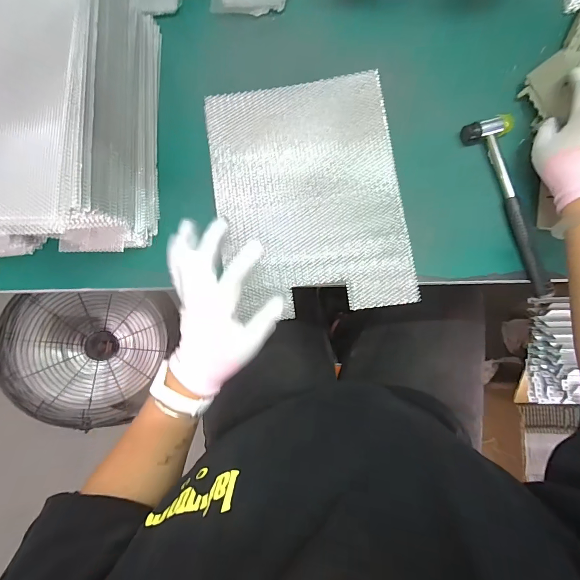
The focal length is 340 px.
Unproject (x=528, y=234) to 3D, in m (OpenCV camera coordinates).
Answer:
(0.305, -0.070, 0.428)

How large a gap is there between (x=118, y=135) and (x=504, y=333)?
1225mm

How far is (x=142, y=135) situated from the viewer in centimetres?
45.6

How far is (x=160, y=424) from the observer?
36.5 centimetres

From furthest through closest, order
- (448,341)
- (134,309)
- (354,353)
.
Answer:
1. (134,309)
2. (354,353)
3. (448,341)

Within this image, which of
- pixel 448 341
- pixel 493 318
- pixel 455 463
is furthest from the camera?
pixel 493 318

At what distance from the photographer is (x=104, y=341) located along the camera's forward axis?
0.904 meters

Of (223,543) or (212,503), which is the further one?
(212,503)

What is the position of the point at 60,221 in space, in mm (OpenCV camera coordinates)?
(-225, -67, 329)

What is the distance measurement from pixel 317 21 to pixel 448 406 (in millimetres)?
633

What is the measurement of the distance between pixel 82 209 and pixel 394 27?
0.506 meters

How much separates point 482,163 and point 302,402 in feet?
1.305

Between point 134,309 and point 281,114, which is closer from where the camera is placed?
point 281,114

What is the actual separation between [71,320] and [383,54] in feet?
2.960

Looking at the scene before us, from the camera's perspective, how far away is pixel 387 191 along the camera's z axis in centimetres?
45.1

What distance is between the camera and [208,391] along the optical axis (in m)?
0.351

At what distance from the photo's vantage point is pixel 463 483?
0.818ft

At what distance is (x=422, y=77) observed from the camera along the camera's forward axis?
497 mm

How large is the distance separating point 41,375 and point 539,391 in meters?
1.091

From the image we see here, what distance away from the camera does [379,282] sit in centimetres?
44.2

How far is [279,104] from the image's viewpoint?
48.0 cm

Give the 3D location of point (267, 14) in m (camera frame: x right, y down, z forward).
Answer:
(-0.033, -0.411, 0.500)

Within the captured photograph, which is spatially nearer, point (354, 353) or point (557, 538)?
point (557, 538)
